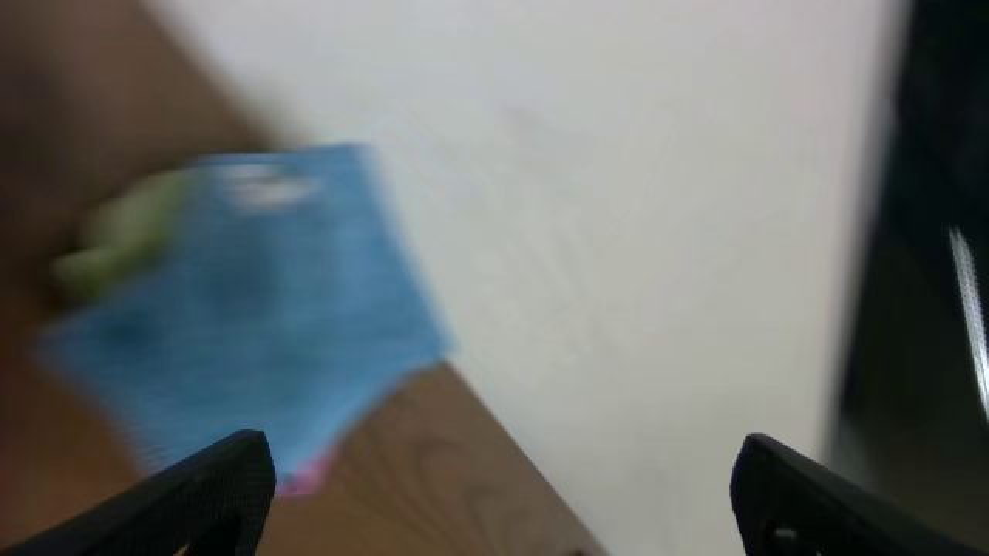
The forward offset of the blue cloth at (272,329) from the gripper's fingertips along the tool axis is 9.6 centimetres.
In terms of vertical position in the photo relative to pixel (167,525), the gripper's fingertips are further up.
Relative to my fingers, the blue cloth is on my left.
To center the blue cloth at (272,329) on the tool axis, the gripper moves 8.7 centimetres left and 3.2 centimetres down.
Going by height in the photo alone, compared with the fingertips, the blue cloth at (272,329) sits higher.
